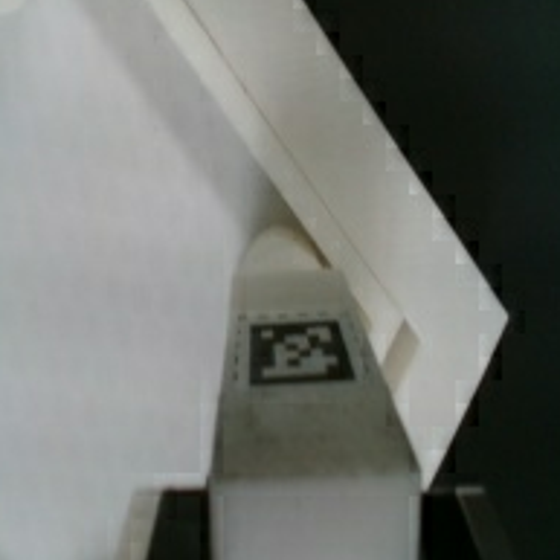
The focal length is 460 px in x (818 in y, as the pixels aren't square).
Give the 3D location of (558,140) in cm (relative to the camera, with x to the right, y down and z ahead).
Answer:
(9.8, -2.8, 16.4)

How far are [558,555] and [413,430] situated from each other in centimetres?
8.8

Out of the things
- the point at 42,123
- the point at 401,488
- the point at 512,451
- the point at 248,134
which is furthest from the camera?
the point at 512,451

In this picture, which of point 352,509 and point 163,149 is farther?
point 163,149

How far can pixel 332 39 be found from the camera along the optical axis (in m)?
0.15

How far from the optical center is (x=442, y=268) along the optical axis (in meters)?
0.14

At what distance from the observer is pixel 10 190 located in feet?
0.50

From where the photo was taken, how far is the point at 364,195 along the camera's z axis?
0.13 m

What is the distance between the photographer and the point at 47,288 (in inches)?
6.23

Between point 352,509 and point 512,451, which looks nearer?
point 352,509

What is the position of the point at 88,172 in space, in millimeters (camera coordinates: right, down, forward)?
(-64, -20, 154)

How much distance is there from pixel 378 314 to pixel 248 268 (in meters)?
0.04

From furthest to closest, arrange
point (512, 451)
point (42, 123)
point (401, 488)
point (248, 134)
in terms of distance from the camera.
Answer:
point (512, 451) > point (42, 123) > point (248, 134) > point (401, 488)

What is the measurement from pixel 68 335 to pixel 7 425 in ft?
0.10

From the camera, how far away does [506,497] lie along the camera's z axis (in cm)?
18.0

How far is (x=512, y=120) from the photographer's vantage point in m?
0.16

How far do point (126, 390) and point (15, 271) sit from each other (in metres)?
0.04

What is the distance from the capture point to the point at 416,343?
140 mm

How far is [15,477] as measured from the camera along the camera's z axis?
166 millimetres

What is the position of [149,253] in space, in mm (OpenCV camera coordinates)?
(-45, -5, 159)

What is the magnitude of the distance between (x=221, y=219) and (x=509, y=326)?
0.354 feet

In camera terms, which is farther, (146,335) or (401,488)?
(146,335)

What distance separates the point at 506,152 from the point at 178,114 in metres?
0.11
